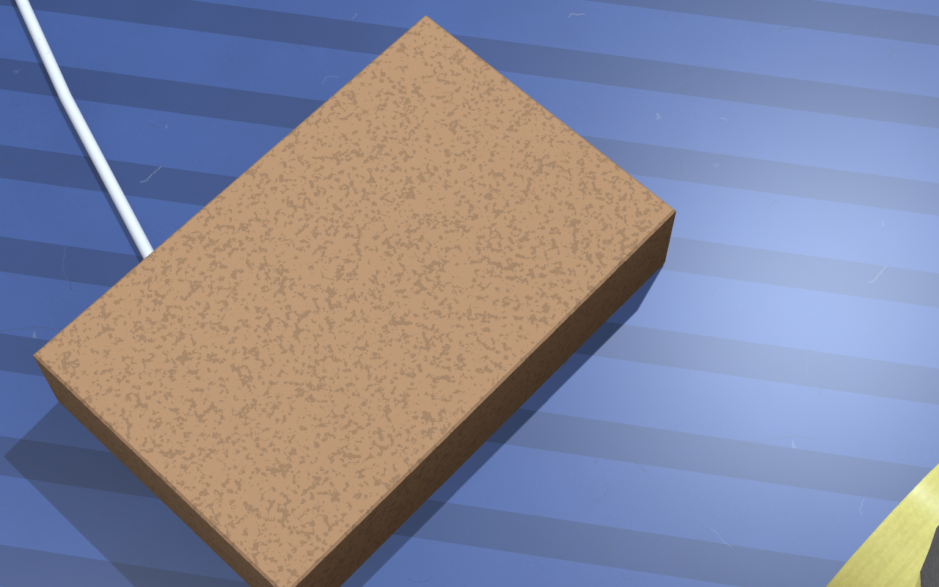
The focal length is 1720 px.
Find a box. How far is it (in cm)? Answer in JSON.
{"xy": [358, 312], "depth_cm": 49.3}
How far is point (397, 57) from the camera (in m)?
0.531
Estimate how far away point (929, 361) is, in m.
0.524
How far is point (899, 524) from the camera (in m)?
0.344
